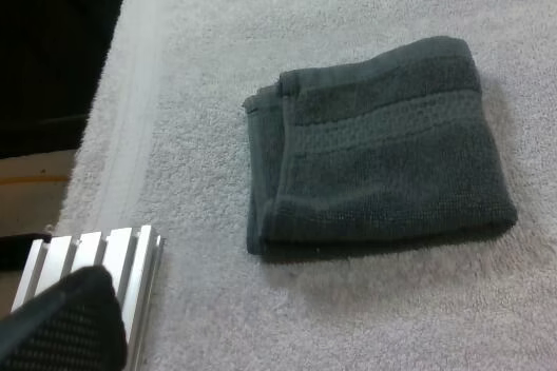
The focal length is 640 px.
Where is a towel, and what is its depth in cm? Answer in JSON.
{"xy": [373, 153], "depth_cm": 34.3}
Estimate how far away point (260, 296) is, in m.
0.311
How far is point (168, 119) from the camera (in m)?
0.394
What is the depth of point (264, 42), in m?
0.419
